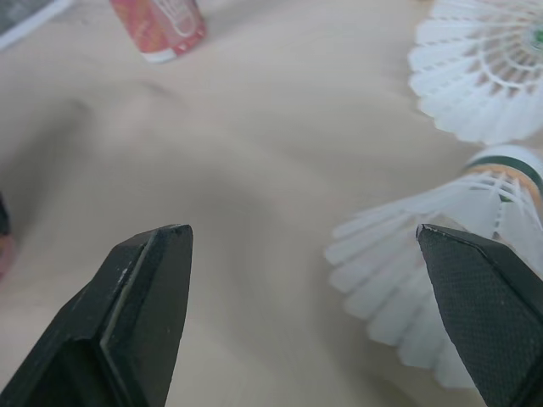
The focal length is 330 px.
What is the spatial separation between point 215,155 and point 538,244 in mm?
154

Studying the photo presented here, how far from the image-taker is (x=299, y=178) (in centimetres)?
16.2

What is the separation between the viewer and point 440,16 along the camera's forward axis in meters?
0.200

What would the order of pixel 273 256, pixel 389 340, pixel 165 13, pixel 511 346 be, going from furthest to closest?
pixel 165 13 → pixel 273 256 → pixel 389 340 → pixel 511 346

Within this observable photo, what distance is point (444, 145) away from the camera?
14.8 cm

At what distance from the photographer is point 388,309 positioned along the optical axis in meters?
0.111

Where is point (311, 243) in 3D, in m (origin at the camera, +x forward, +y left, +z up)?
(0.136, -0.016, -0.016)

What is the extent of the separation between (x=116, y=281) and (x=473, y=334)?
0.256 feet

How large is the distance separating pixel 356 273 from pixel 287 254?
29 millimetres

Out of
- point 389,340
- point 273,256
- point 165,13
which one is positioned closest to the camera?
point 389,340

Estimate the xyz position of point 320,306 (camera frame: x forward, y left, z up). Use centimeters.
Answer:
(11.9, -1.7, -3.7)

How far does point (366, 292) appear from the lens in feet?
0.384

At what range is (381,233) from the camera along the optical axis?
0.130 metres

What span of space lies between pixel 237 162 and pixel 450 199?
0.108 meters

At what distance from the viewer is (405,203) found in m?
0.135

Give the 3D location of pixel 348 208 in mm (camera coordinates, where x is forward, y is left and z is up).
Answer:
(142, -33, -2)

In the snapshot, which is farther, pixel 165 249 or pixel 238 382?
pixel 238 382

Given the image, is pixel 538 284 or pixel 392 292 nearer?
pixel 538 284

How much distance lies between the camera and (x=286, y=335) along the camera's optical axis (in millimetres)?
116

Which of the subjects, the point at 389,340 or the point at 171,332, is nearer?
the point at 171,332

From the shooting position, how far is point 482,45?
0.579 ft

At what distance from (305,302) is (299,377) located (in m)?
0.025
